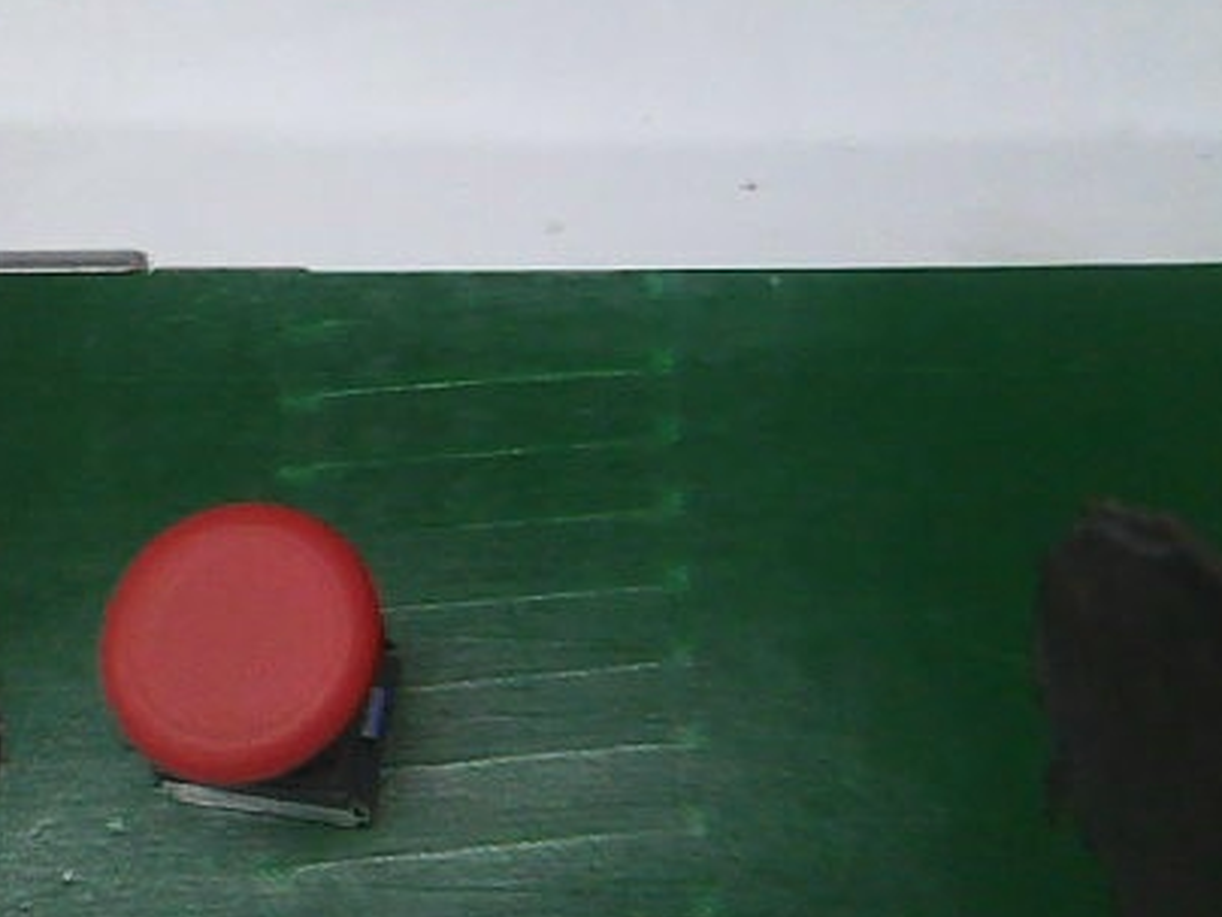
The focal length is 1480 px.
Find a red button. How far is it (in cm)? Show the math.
Pixel: (246, 618)
Edges: (135, 746), (342, 539)
Apparent size = √((342 - 135)² + (746 - 539)²) = 293 px
Physical size ≈ 4.3 cm
Distance = focal length · physical size / apparent size = 1480 · 4.3 / 293 = 21.7 cm
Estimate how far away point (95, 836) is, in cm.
25.8
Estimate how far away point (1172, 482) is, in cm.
29.4
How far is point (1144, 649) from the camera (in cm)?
9.0
